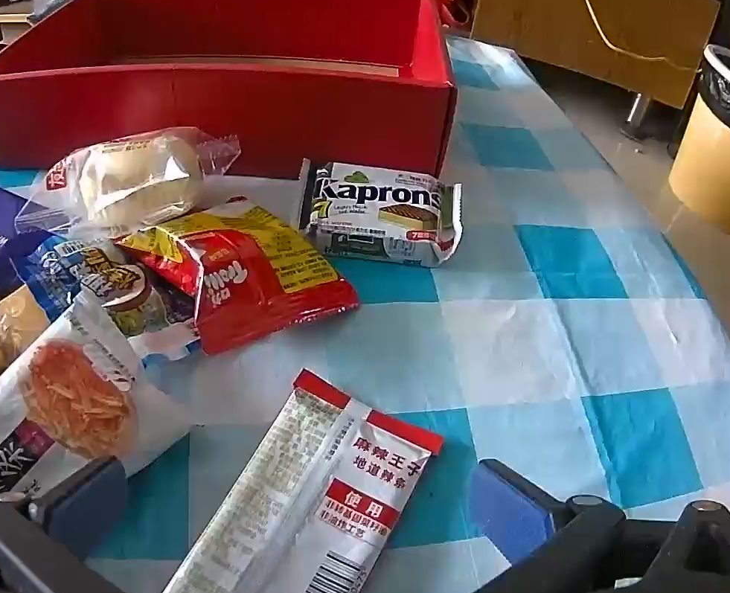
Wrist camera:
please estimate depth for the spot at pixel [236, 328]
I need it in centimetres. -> 20.5 cm
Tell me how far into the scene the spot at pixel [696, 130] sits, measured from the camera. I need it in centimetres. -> 83.2 cm
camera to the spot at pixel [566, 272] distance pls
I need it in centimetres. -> 28.1 cm
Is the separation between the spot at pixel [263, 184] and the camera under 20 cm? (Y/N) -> N
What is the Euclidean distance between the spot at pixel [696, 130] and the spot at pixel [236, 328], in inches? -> 37.6 in
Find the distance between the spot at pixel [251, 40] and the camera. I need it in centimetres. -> 40.4 cm
